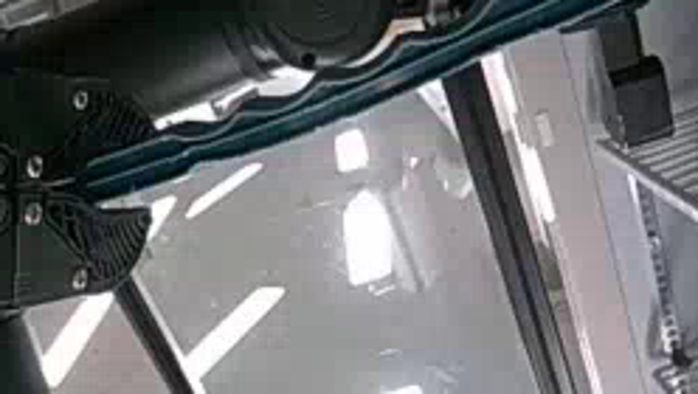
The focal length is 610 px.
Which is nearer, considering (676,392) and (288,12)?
(288,12)

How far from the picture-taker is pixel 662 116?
0.330 meters

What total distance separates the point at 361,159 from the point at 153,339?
42.4 centimetres

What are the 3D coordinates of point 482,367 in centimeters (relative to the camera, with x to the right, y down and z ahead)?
(18.1, 23.0, 82.9)

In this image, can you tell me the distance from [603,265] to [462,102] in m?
0.226

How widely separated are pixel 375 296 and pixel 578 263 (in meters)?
0.270

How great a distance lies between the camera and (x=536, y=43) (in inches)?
21.64

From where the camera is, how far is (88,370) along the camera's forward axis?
0.918m

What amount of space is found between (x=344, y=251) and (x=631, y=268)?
333 mm

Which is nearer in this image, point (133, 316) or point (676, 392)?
point (676, 392)

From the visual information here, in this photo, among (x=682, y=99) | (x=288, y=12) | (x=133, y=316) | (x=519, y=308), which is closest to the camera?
(x=288, y=12)

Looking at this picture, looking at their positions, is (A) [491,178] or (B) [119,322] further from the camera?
(B) [119,322]

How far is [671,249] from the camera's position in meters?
0.629

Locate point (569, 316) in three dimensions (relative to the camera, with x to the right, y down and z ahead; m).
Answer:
(0.250, 0.135, 0.692)

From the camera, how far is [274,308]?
0.824 metres

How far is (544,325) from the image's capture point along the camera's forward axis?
71.3 centimetres

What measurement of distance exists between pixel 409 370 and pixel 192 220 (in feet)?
1.167

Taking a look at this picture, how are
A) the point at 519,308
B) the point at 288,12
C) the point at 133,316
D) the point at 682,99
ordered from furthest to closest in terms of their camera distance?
the point at 133,316 > the point at 519,308 > the point at 682,99 > the point at 288,12

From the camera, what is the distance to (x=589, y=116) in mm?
576

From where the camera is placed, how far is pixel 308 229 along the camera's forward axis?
0.774m

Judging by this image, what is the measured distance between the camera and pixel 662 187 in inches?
17.54

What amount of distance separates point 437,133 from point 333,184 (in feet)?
0.460

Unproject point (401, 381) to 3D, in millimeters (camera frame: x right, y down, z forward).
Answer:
(72, 256, 851)
